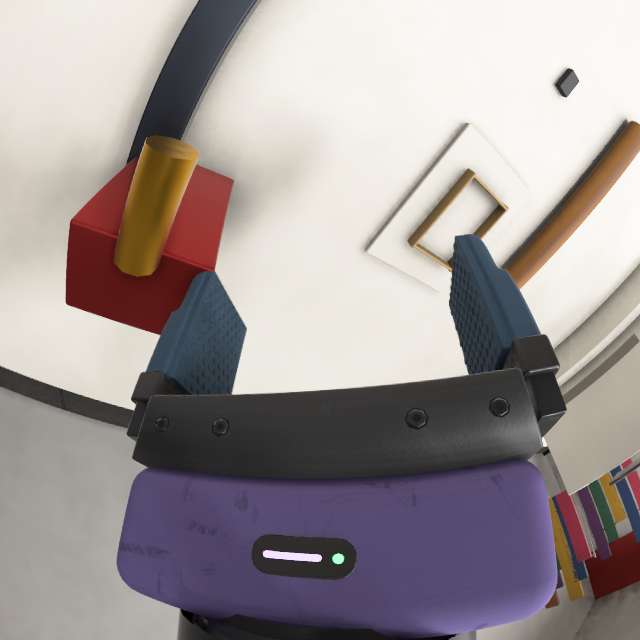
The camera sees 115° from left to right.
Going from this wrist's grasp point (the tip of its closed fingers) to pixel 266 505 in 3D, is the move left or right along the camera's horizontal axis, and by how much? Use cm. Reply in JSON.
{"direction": "left", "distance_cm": 1.7}

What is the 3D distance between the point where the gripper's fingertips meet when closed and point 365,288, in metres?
0.22

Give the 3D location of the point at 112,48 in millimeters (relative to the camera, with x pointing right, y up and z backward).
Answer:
(-153, 200, -137)

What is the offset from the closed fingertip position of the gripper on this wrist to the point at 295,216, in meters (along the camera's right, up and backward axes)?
(-0.029, 0.079, -0.144)

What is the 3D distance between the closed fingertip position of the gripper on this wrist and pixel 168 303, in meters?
0.09

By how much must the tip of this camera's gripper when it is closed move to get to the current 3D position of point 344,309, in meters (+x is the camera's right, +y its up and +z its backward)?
(0.021, -0.002, -0.236)

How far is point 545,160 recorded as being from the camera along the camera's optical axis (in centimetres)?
25.0

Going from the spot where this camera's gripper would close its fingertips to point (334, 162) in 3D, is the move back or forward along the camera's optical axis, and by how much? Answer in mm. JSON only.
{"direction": "forward", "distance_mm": 112}

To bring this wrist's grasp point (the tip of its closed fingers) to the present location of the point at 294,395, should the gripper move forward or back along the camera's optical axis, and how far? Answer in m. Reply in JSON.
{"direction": "back", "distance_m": 0.061}

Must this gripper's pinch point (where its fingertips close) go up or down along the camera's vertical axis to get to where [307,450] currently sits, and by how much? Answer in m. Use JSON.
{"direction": "down", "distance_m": 0.040}

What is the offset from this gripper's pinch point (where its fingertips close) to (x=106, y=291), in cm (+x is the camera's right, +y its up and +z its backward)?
(-12.2, 0.2, -1.5)

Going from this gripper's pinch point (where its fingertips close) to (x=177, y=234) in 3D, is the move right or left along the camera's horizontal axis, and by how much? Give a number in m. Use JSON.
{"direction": "left", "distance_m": 0.082}

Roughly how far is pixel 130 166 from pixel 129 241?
9.7 cm

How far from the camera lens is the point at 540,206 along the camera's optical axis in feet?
0.96

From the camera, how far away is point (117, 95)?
166 mm

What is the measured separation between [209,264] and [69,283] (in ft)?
0.27

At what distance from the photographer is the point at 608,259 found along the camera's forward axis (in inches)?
14.61

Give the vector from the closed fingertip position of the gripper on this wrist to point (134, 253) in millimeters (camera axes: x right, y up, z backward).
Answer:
(-89, 15, 9)

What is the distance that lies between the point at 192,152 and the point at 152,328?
10.5cm

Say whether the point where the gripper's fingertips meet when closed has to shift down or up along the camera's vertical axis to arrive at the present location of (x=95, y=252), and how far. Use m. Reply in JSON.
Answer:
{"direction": "up", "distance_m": 0.020}
